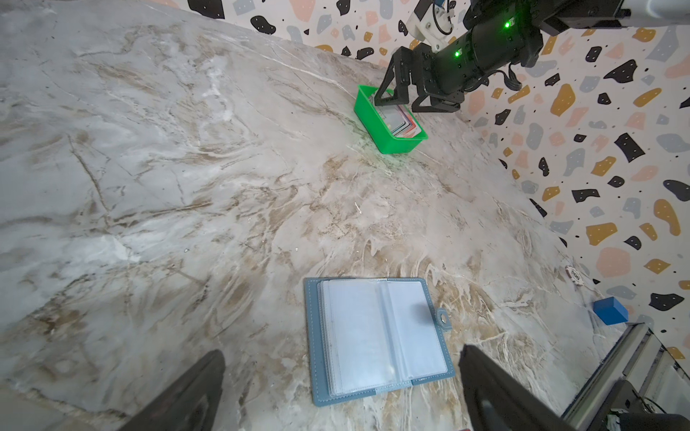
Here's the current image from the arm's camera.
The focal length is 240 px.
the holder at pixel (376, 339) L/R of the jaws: right
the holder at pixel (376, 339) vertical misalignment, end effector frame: down 11 centimetres
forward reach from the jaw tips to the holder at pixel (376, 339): 10 centimetres
